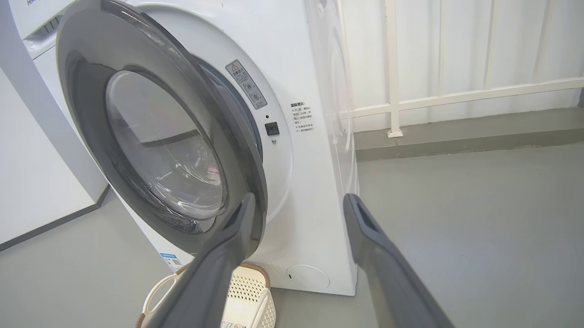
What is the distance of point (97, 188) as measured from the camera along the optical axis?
139.4 cm

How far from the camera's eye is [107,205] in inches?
54.28

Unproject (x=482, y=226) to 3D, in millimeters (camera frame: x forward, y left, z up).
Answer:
(597, -529, -177)

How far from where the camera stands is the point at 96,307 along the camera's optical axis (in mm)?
671

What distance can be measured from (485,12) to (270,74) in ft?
3.130

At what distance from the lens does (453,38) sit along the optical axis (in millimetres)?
826

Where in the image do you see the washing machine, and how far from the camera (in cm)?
(315, 182), 37.1 cm

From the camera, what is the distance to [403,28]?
2.790 ft

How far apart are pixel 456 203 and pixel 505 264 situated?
0.239 m

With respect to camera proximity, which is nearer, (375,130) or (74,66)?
(74,66)

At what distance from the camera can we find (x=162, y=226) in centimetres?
47.8

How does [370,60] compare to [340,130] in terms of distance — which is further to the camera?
[370,60]

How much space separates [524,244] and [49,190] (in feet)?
6.892

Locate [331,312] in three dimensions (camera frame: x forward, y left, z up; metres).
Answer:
(0.492, -0.090, -0.339)

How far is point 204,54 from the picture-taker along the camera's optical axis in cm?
33.3

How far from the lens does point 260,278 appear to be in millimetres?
497

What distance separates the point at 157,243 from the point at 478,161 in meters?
1.183

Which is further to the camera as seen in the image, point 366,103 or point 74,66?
point 366,103

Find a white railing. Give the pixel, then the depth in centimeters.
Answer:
(393, 68), 88.2 centimeters
